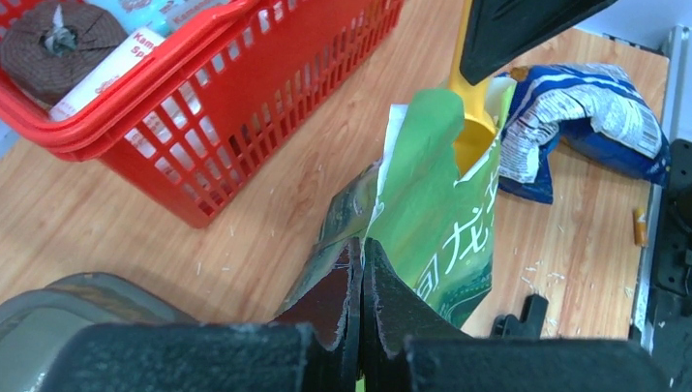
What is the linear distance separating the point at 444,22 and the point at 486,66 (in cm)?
42.1

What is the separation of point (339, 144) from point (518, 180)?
0.678 ft

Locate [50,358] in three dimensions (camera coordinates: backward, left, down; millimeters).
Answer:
(-386, 266, 147)

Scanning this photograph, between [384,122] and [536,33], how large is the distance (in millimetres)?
320

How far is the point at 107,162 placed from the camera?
0.270 m

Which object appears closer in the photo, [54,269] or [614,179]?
[54,269]

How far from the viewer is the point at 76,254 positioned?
0.445 metres

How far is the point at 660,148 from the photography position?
0.437 metres

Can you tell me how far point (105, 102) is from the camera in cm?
23.1

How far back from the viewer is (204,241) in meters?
0.451

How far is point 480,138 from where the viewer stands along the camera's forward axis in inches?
9.31

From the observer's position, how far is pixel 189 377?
0.031 meters

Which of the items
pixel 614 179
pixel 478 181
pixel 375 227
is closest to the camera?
pixel 375 227

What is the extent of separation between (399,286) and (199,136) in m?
0.276

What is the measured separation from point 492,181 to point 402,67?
356 mm

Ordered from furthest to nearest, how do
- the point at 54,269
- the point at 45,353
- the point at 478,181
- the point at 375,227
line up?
1. the point at 54,269
2. the point at 45,353
3. the point at 478,181
4. the point at 375,227

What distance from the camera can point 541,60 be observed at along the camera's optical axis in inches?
21.96

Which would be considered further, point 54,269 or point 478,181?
point 54,269

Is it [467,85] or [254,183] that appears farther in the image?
[254,183]

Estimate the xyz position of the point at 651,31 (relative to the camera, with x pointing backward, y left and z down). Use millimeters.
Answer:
(-610, -465, -250)

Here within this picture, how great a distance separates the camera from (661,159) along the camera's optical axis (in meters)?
0.440

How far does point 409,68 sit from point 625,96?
255 mm

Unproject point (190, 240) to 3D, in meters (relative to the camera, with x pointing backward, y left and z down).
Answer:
(-0.450, 0.165, 0.047)
